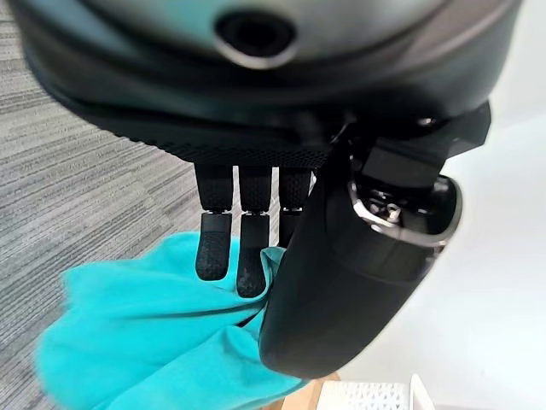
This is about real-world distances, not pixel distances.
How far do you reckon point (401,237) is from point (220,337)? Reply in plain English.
The distance from point (401,237) to point (220,337) is 99 millimetres.
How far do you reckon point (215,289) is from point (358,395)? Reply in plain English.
The distance from point (215,289) to point (358,395) is 341 millimetres.
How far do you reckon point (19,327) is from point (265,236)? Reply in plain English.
The distance from point (19,327) to point (265,236) is 613 millimetres.
